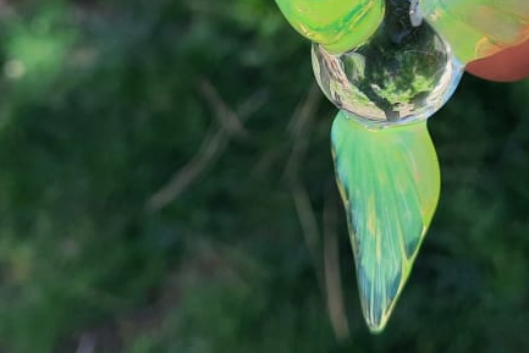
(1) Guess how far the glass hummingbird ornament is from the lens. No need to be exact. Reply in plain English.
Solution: 155 mm.
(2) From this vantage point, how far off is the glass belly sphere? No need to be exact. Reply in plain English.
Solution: Roughly 153 mm.
